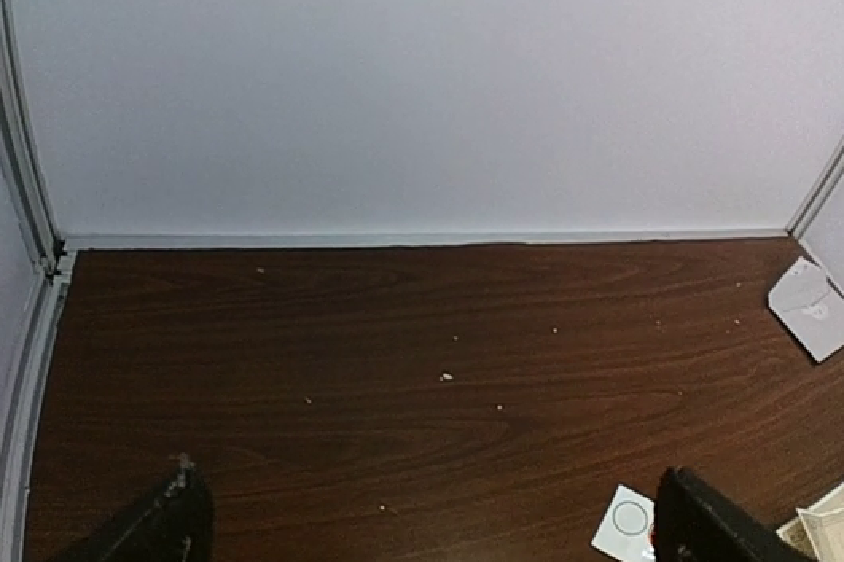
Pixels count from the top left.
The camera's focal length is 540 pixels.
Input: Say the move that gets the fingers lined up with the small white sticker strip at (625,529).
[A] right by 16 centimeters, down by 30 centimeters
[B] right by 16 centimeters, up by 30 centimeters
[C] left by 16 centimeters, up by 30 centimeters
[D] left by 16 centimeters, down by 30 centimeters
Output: [A]
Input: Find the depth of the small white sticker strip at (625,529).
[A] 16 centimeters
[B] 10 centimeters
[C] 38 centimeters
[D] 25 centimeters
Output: [C]
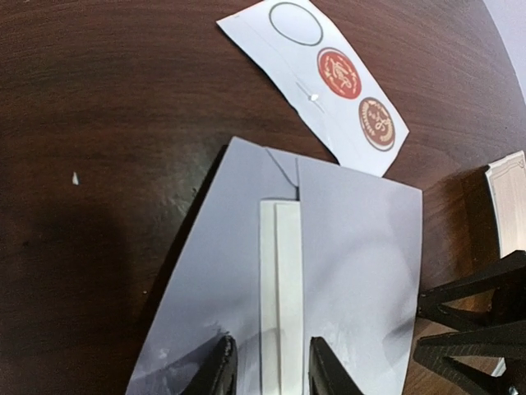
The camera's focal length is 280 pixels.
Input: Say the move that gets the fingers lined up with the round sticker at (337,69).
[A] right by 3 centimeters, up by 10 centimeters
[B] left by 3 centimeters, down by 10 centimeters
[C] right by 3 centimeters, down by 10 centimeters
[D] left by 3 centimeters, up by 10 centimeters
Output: [A]
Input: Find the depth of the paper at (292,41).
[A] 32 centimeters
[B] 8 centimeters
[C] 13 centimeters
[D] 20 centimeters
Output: [C]
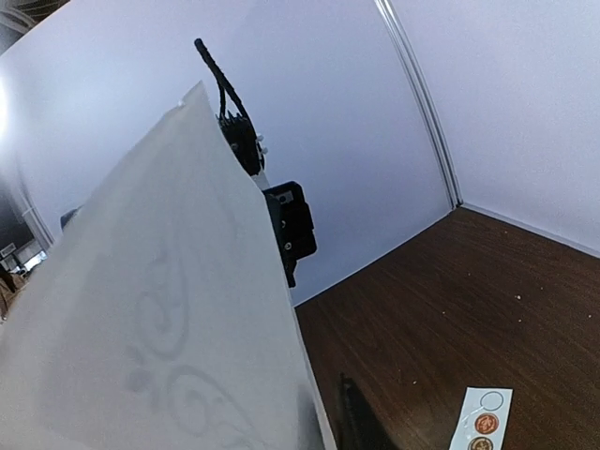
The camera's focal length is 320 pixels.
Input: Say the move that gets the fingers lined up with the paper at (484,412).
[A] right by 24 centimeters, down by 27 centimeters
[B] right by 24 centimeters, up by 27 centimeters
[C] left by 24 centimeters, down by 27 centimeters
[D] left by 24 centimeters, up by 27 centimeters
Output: [A]
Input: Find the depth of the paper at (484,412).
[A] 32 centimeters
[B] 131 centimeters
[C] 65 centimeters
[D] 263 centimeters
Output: [A]
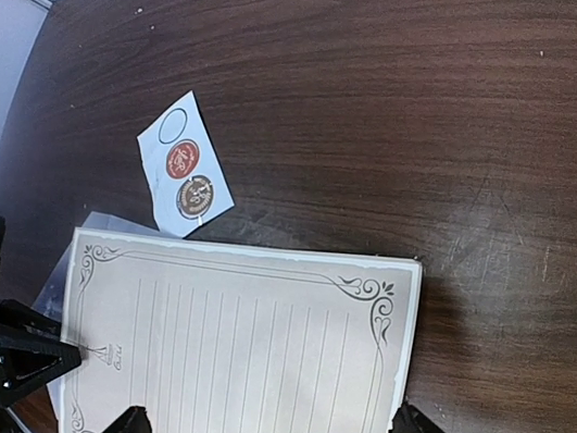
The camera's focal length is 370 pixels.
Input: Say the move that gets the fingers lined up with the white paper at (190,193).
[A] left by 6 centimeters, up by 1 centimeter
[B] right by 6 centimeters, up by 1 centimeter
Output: [A]
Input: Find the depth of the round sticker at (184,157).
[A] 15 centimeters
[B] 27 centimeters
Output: [B]
